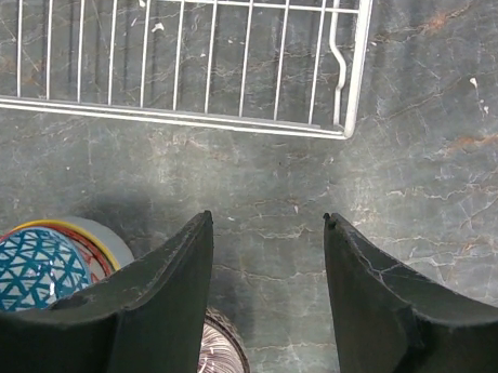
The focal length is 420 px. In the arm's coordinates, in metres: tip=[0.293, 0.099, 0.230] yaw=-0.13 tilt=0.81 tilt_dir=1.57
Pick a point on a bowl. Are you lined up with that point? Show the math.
Bowl: at (33, 267)
Going straight down, the gripper lands at: (303, 176)
Gap right in the image ≈ -0.185 m
Gap up in the image ≈ -0.058 m
Image right, in the arm's axes = (cos(yaw), sin(yaw)) = (cos(-0.13), sin(-0.13)) = (0.992, -0.130)
Image up, in the arm's axes = (-sin(yaw), cos(yaw)) = (0.130, 0.992)
Move = gap right × image right + gap up × image up = -0.185 × (0.992, -0.130) + (-0.058) × (0.130, 0.992) = (-0.191, -0.033) m
Target = tip + move = (0.293, 0.099) + (-0.191, -0.033) = (0.102, 0.066) m
Length of the move = √((-0.191)² + (-0.033)²) = 0.194 m
Lined up (within 0.02 m)? 0.194 ≥ 0.02, so no
